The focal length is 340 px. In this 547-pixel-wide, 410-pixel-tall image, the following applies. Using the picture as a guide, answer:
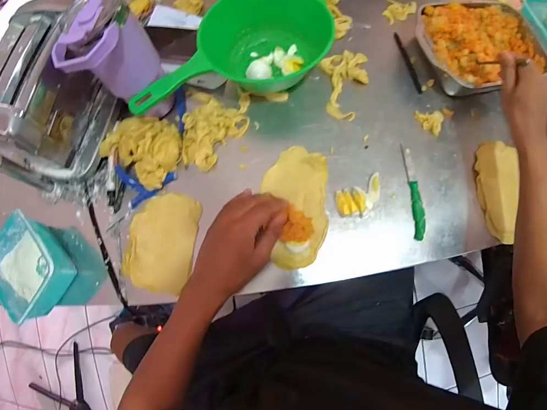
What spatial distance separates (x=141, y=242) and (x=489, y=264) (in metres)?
0.701

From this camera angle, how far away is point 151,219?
48.7 cm

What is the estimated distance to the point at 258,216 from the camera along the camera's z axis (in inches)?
15.42

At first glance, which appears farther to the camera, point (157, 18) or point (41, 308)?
point (157, 18)

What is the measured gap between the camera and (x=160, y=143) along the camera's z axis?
0.481 metres

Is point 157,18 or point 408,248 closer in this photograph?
point 408,248

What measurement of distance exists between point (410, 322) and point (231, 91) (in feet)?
1.638

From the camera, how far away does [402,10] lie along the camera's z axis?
0.545 metres

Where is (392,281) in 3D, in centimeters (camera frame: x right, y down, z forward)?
(22.5, 14.9, 60.8)

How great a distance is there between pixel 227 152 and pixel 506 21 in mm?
608

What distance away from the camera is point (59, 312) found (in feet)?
3.712

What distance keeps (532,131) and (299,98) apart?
35.1 cm

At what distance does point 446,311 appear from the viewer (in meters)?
0.479

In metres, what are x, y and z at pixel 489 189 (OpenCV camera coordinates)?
(0.340, -0.024, 0.457)

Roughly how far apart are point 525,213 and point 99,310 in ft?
4.487

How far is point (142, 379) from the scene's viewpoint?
0.355m

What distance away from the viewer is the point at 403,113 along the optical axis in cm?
50.9

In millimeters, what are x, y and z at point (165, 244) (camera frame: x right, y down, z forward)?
(-161, 58, 479)

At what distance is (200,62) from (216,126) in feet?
0.342

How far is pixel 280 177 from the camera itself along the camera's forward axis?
0.494 m
